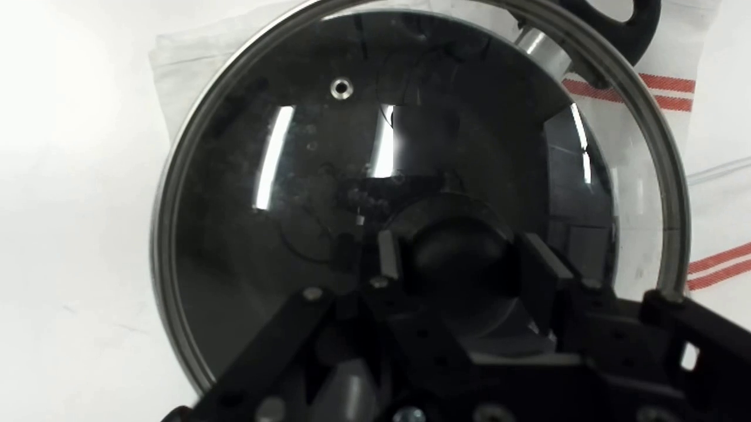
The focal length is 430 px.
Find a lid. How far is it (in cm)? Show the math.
Pixel: (387, 119)
Edge pixels: (156, 207), (675, 149)
Apparent size = √((675 - 156)² + (207 - 149)²) = 522 px
Real size ≈ 25.3 cm
Distance = focal length × real size / apparent size = 430 × 25.3 / 522 = 20.8 cm
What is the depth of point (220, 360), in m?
0.212
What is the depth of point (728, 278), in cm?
36.9
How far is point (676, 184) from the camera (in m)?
0.215
